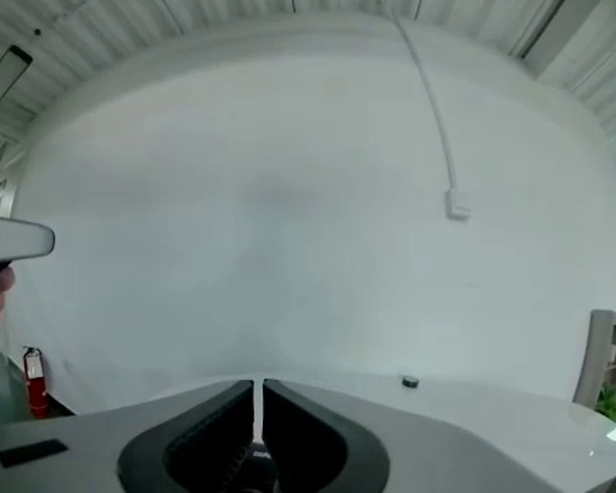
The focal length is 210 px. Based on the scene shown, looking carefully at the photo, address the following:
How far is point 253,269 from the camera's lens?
0.668m

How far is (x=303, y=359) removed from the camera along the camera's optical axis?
2.016ft

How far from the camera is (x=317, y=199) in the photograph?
713mm

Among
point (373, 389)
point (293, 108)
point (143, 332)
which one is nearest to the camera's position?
point (373, 389)

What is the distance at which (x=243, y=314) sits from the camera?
63.9cm

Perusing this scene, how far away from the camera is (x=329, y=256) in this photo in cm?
67.8

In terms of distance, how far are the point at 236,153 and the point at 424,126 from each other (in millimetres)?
725

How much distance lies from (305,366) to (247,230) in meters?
0.480

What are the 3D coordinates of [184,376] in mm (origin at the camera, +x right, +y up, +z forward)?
(-430, -470, 592)

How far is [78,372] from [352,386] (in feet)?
4.261

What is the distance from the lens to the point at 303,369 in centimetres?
60.6

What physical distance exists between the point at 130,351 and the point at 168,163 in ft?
2.666

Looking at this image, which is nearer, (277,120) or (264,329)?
(264,329)

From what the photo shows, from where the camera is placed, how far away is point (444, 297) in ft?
2.163

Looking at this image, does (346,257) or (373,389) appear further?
(346,257)

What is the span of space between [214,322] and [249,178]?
52.0 centimetres

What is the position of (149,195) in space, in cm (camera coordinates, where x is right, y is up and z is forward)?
(-63.8, 23.4, 72.2)

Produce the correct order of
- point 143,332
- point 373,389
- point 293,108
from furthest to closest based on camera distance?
point 293,108
point 143,332
point 373,389

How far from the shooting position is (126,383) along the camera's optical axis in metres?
0.572

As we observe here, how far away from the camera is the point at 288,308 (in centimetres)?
64.6

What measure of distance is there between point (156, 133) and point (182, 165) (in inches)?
11.21

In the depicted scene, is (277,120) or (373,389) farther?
(277,120)

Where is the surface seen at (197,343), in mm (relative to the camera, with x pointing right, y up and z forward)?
(-373, -336, 616)
